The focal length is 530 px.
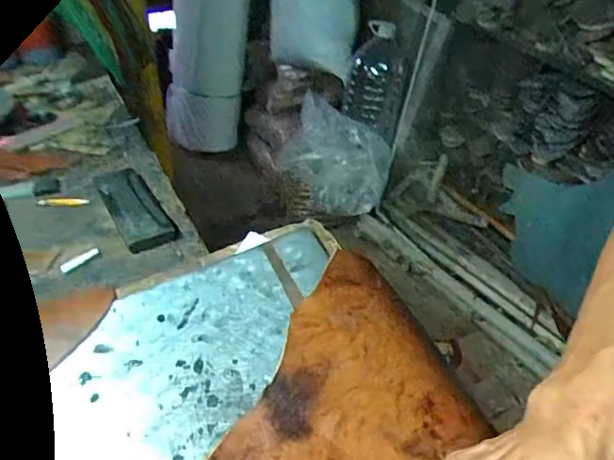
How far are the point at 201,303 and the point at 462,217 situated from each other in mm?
1386

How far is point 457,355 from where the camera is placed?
58.96 inches

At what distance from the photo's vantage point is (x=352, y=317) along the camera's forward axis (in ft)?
1.475

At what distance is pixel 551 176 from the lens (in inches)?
60.50

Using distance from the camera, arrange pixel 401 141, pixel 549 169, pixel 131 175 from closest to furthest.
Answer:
pixel 131 175 < pixel 549 169 < pixel 401 141

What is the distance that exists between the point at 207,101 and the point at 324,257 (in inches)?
63.83

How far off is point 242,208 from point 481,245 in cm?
87.6

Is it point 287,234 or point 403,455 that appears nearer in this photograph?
point 403,455

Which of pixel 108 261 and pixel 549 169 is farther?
pixel 549 169

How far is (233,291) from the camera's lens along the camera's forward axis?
0.478 metres

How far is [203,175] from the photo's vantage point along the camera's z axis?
76.65 inches

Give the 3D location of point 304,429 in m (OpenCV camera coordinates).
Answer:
(-0.002, 0.145, 0.384)

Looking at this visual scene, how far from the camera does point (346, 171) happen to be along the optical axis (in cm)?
167.3

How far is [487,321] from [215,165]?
1080mm

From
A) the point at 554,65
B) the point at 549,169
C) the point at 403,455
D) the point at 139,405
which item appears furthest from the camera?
the point at 549,169

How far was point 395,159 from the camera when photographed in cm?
176.1

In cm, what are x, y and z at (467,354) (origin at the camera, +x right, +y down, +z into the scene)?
(45.8, 35.6, 150.4)

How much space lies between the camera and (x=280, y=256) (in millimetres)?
501

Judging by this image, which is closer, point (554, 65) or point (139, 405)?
point (139, 405)

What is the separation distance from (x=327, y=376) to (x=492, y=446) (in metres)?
0.142

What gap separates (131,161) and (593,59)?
1169 mm

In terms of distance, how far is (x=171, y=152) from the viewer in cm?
187.2

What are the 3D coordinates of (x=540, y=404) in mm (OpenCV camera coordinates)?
(133, 100, 301)
